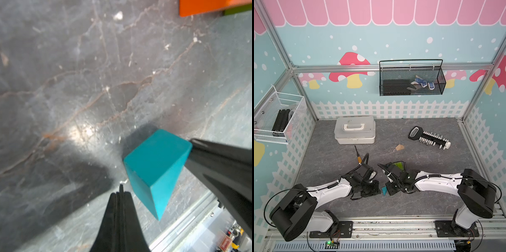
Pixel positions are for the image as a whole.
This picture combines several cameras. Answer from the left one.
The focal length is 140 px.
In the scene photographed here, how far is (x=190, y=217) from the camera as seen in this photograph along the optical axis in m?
0.247

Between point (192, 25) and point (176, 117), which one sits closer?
point (192, 25)

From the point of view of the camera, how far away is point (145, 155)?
0.101 meters

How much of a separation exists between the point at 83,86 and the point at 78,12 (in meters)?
0.029

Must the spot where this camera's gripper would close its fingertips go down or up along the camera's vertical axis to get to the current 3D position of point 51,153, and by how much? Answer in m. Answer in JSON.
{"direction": "up", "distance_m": 0.035}

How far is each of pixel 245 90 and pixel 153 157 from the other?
0.680 ft

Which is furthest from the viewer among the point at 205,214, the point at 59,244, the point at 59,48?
the point at 205,214

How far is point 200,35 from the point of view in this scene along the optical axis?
114 millimetres

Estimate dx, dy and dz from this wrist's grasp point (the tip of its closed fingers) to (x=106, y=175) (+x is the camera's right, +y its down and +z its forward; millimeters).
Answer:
(-9, -16, 2)

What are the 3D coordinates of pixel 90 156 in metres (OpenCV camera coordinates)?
(-0.022, 0.017, 0.085)

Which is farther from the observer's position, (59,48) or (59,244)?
(59,244)

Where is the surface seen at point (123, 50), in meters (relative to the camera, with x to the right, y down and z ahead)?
(-0.002, -0.039, 0.077)

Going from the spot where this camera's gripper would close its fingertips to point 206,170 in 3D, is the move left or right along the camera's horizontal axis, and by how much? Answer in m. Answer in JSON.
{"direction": "right", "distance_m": 0.060}

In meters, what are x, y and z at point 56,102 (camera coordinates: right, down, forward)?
(-0.033, -0.010, 0.065)

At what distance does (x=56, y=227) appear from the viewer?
87mm

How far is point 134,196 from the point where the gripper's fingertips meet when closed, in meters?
0.034

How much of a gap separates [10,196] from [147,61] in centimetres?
10.1

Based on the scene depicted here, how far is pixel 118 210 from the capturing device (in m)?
0.078

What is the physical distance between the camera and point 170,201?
0.575 feet

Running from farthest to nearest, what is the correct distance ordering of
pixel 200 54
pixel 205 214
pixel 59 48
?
pixel 205 214 > pixel 200 54 > pixel 59 48

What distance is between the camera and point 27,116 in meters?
0.059

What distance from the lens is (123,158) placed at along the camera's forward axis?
0.340 ft

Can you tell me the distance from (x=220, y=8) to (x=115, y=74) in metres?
0.067

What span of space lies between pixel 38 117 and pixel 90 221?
8.1 centimetres

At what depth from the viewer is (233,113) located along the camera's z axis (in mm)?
216

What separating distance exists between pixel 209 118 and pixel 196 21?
102 millimetres

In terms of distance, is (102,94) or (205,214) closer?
(102,94)
